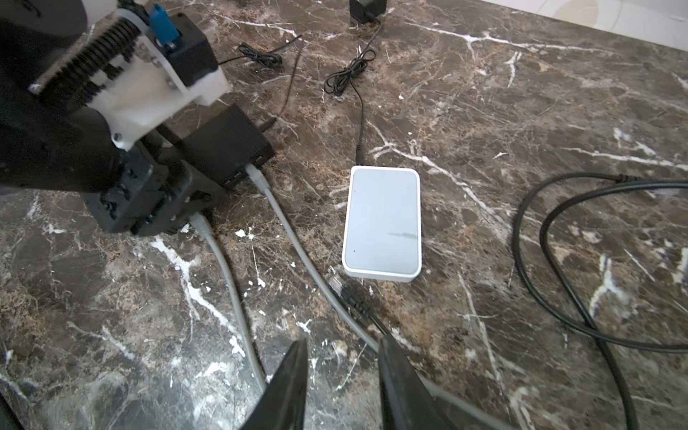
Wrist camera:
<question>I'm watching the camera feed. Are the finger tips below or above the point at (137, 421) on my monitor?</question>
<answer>In the camera image, the finger tips are above the point at (137, 421).</answer>
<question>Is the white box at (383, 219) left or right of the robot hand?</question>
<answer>The answer is right.</answer>
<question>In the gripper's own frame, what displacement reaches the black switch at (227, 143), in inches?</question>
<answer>Go 5.0 in to the left, 1.2 in up and 8.3 in forward.</answer>
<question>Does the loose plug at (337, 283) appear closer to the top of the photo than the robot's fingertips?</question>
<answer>Yes.</answer>
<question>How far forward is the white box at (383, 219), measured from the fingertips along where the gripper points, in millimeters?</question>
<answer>The white box at (383, 219): 137 mm.</answer>
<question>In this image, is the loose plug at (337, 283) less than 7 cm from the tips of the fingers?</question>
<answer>no</answer>
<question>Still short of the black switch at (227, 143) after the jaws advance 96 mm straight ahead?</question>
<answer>yes</answer>
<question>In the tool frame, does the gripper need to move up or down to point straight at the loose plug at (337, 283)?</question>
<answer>In the gripper frame, the vertical direction toward the loose plug at (337, 283) is down.</answer>
